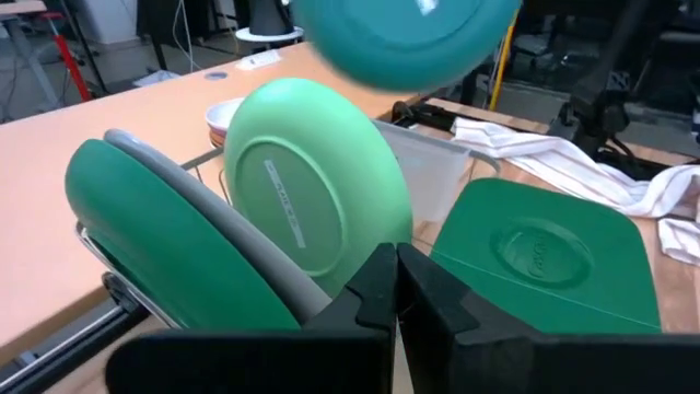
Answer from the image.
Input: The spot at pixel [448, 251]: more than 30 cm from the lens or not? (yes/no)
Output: no
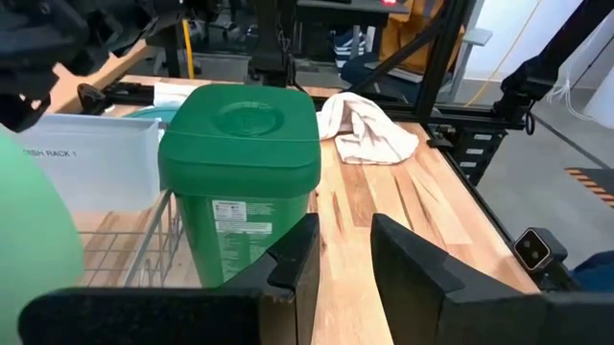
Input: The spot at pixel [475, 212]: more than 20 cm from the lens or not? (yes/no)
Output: yes
